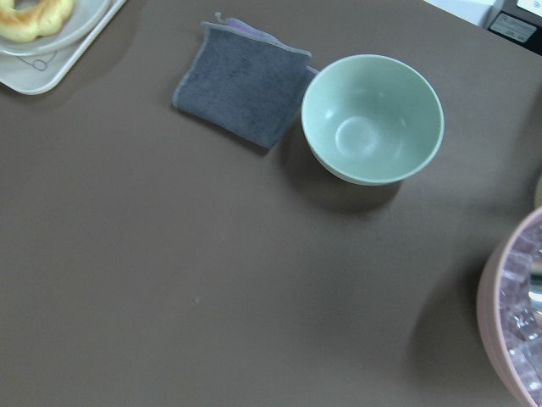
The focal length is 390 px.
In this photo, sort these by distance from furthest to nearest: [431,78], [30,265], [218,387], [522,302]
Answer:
[431,78]
[30,265]
[218,387]
[522,302]

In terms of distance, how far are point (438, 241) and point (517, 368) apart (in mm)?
130

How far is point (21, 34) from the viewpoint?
1.423ft

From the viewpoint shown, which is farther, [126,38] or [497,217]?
[126,38]

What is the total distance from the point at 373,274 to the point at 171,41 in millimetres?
348

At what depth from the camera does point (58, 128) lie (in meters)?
0.43

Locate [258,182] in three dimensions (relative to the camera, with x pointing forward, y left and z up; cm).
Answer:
(41.3, 1.4, 2.1)

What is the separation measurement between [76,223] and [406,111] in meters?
0.36

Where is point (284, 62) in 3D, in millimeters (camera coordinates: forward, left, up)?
(443, -15, 158)

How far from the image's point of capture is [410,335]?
36.9 cm

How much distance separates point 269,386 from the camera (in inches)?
14.10

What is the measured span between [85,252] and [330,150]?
269mm

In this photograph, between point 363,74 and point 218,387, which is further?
point 363,74

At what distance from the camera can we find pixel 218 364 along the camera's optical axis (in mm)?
364

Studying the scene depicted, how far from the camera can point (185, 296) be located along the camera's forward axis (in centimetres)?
38.1

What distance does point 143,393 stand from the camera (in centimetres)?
35.6

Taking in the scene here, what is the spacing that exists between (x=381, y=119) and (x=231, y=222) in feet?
0.63

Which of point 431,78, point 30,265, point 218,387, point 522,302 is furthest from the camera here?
point 431,78

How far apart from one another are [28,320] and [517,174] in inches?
20.28

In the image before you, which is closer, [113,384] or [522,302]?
[522,302]

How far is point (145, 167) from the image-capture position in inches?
16.44

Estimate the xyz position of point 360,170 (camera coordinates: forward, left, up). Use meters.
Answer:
(0.402, -0.091, 0.033)

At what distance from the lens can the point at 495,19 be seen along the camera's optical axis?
52.8 cm
